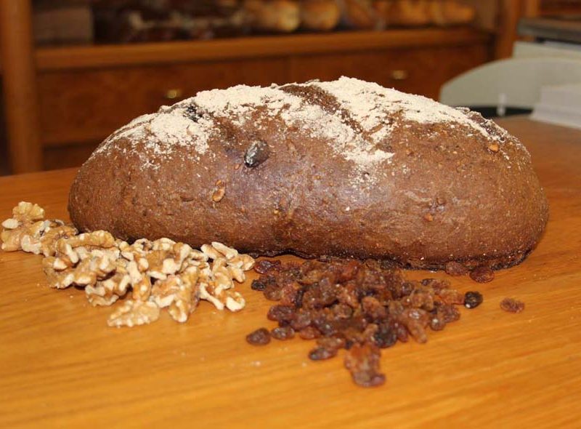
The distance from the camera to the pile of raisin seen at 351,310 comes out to 60 cm.
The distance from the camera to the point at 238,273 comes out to 64 cm.
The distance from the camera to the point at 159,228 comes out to 66 cm.
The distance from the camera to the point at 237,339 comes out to 58 cm.
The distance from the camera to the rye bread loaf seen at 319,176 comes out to 65 cm.
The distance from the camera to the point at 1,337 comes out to 58 cm.
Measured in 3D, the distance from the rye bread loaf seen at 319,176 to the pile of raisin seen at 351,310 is 9 cm.
